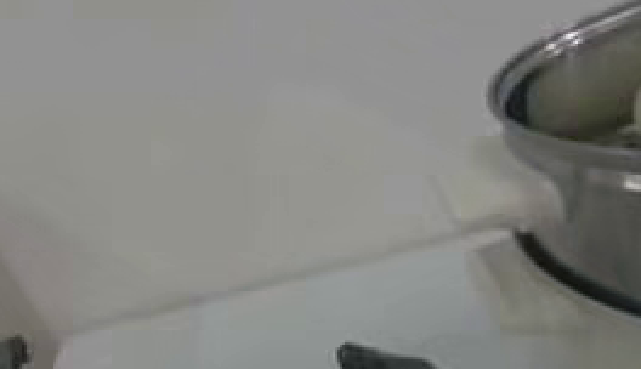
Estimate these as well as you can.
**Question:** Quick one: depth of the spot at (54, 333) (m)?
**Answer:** The camera sees the spot at (54, 333) at a depth of 0.806 meters.

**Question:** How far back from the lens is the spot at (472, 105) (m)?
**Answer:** Looking through the camera, the spot at (472, 105) is about 0.764 meters away.

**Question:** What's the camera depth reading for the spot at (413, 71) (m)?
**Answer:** In this image, the depth of the spot at (413, 71) is roughly 0.750 meters.

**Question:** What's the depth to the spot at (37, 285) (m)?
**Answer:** Relative to the camera, the spot at (37, 285) sits at a depth of 0.789 meters.

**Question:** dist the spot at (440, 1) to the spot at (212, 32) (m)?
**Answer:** The spot at (440, 1) and the spot at (212, 32) sit about 0.202 meters from each other.

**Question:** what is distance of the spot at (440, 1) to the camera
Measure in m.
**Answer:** From the viewpoint of this photo, the spot at (440, 1) is 0.731 meters away.

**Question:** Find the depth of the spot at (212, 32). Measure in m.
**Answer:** The spot at (212, 32) appears at a camera distance of 0.726 meters.

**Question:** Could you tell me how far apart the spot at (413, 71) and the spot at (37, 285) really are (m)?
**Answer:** The distance separating the spot at (413, 71) and the spot at (37, 285) is roughly 0.426 meters.

